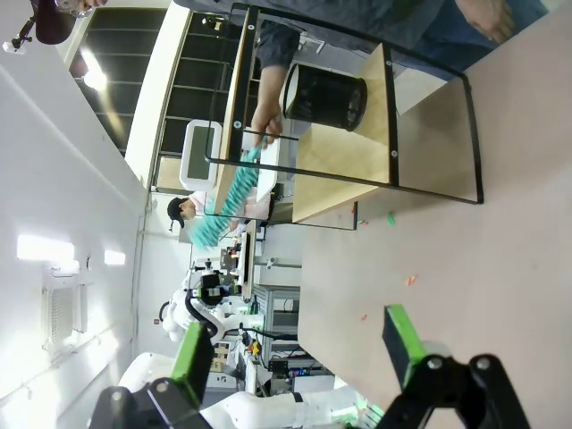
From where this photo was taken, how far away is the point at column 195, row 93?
About 494.1 centimetres.
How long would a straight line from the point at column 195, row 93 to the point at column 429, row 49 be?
About 502.1 centimetres apart.
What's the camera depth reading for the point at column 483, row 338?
40.4 centimetres from the camera.
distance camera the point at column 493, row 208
Around 41.7 centimetres.
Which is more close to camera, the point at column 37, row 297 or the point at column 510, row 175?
That's the point at column 510, row 175.
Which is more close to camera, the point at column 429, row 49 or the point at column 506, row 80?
Going with the point at column 506, row 80.
